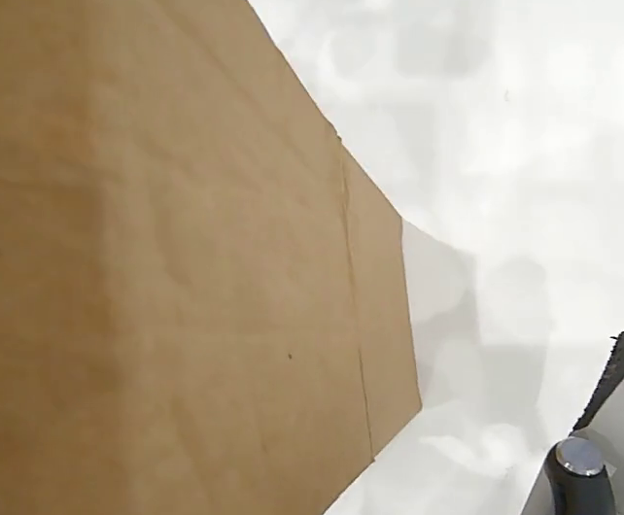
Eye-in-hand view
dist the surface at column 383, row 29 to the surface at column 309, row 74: 3.7 cm
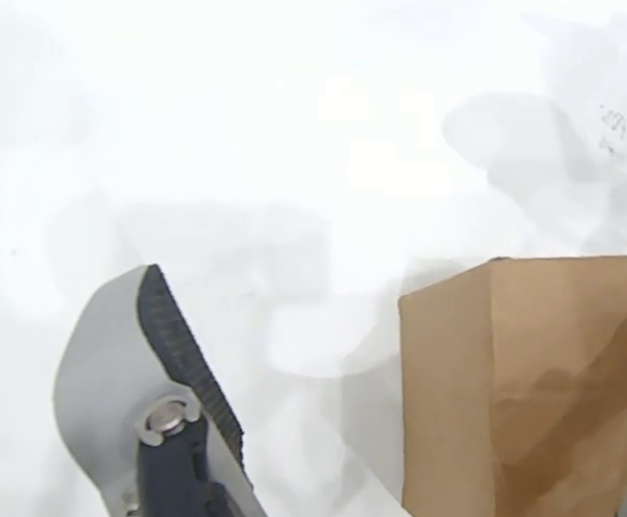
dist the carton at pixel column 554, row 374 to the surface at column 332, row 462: 9.8 cm
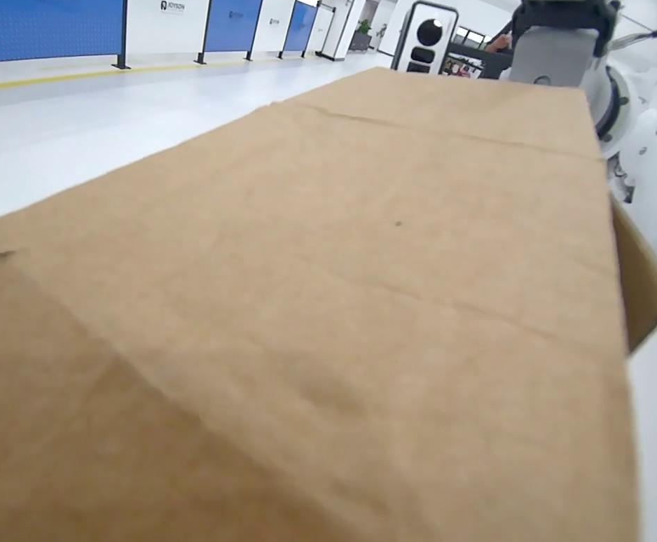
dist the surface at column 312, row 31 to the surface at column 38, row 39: 531.2 cm
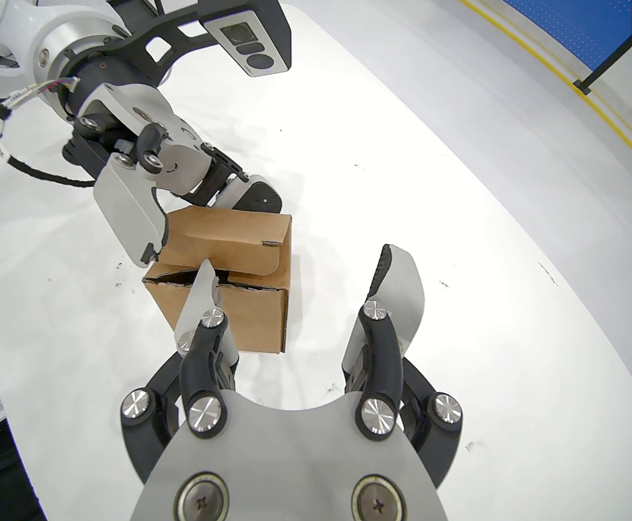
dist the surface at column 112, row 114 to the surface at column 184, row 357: 13.5 cm
